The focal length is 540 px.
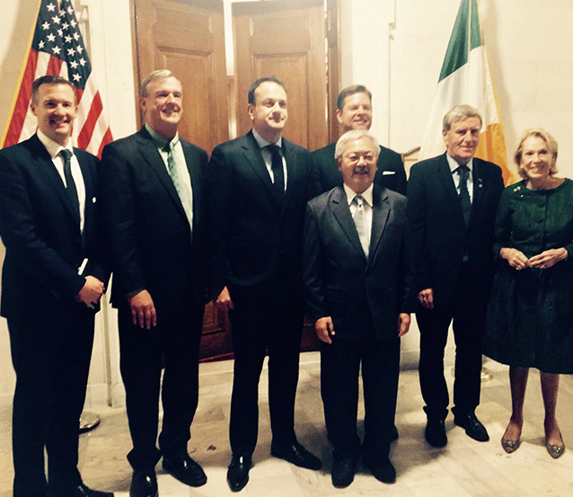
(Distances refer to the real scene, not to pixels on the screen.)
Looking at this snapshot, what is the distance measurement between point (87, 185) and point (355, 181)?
42.2 inches

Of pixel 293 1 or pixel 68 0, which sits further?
pixel 293 1

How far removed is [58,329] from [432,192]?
1729mm

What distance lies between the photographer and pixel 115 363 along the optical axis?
10.8ft

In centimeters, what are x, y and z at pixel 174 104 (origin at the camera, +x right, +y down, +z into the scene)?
(-44, -57, 213)

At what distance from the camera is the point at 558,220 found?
243 cm

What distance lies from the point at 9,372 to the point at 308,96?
2.66 m

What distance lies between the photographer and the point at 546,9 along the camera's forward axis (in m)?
3.77

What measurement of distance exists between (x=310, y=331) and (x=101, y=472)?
1.88 m

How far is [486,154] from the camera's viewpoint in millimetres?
3489

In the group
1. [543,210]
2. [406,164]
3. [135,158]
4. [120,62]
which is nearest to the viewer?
[135,158]

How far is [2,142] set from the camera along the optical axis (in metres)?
2.78

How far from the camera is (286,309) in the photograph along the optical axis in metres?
2.35

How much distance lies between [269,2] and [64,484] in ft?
10.6

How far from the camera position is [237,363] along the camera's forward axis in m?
2.35

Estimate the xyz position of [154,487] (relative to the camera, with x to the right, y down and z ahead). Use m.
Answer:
(-0.56, 1.00, 2.24)

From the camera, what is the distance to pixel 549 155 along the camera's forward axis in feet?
7.95

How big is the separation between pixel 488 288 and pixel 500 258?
18 cm

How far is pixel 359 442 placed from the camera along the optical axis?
95.3 inches

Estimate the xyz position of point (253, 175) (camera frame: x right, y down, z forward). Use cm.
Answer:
(-14, -30, 222)

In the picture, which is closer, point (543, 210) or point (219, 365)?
point (543, 210)

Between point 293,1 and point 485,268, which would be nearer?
point 485,268

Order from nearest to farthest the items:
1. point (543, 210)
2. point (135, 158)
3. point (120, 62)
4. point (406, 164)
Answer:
1. point (135, 158)
2. point (543, 210)
3. point (120, 62)
4. point (406, 164)
